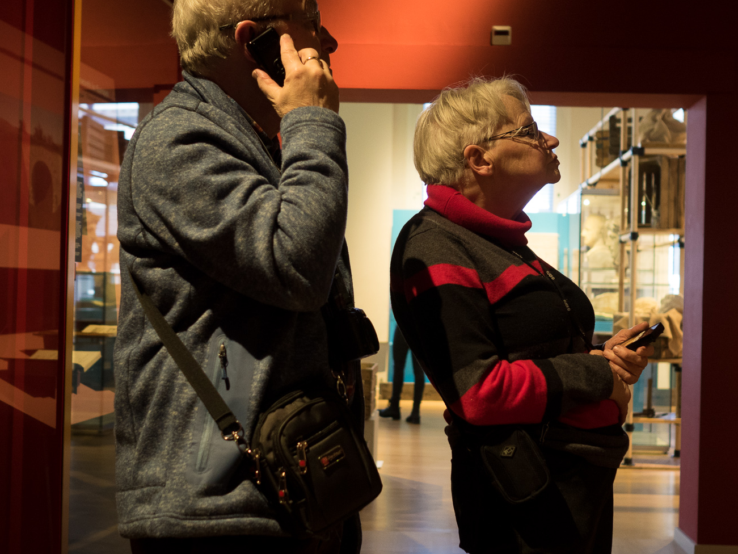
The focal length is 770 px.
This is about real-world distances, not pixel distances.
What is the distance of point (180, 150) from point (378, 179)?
933cm

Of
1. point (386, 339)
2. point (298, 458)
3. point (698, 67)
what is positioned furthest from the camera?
point (386, 339)

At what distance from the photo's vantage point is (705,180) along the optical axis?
3990 millimetres

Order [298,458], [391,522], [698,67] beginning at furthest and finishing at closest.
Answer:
[391,522] → [698,67] → [298,458]

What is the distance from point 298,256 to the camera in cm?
97

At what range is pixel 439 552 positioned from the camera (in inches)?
162

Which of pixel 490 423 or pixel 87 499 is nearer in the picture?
pixel 490 423

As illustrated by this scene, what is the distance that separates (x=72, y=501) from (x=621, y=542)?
9.97 feet

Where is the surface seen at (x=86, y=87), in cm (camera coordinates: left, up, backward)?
(99, 67, -275)

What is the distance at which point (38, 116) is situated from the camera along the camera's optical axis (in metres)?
2.38

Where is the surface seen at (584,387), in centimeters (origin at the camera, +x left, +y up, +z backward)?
(-43, -22, -152)

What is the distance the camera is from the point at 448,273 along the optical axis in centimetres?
154

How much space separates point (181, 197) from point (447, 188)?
2.76ft

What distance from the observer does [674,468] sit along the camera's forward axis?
6.21 m

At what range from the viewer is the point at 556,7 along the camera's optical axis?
4.05 metres

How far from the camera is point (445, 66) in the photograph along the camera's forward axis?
406 centimetres

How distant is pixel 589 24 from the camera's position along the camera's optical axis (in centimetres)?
403

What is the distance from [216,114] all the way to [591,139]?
7954 millimetres

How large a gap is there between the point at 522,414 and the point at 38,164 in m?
1.69

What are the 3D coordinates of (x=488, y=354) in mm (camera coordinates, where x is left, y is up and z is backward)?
(-235, -152, -1503)

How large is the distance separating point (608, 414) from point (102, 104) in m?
2.18

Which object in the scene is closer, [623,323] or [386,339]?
[623,323]
